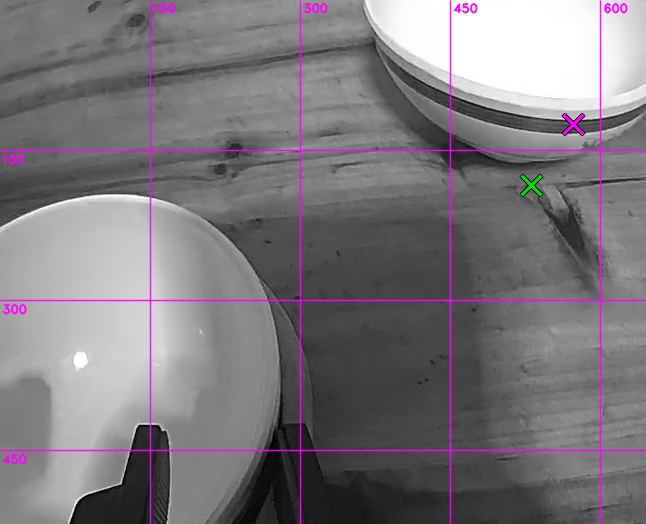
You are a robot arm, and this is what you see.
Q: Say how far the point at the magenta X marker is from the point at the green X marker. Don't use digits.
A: fifty-six millimetres
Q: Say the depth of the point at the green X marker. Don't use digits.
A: two hundred fifteen millimetres
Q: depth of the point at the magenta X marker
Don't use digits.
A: one hundred sixty millimetres
